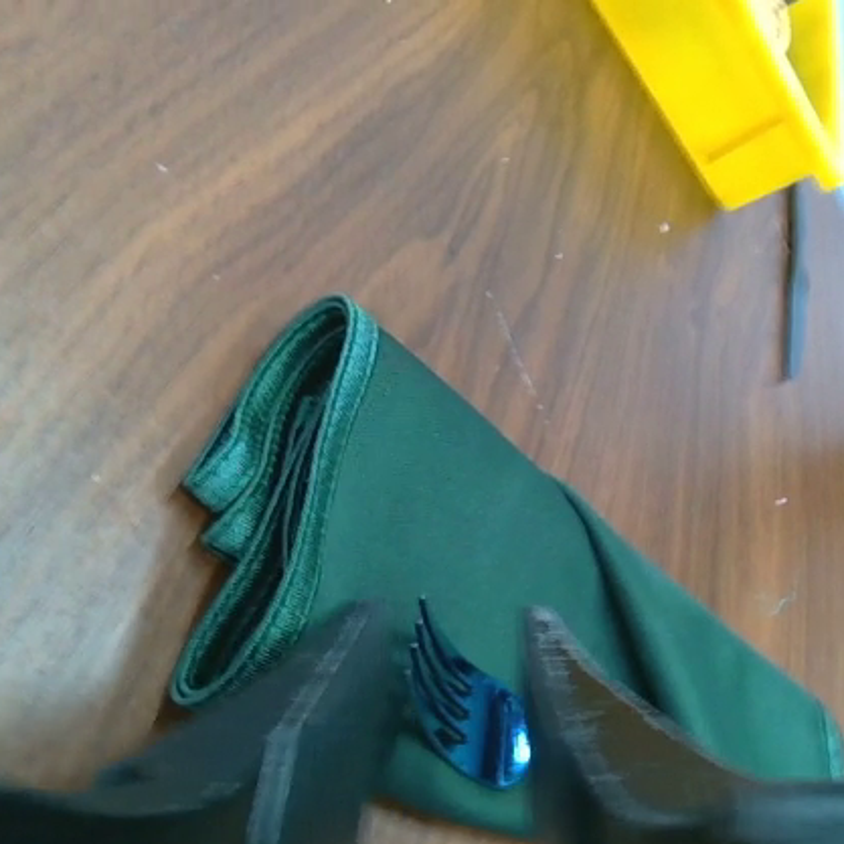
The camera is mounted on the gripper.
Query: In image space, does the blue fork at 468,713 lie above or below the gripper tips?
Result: Below.
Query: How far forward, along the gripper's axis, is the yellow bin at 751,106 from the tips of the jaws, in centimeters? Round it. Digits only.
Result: 31
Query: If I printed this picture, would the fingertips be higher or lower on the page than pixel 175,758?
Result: Higher.
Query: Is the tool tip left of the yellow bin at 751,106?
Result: Yes.
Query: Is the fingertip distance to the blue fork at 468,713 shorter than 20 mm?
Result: No.
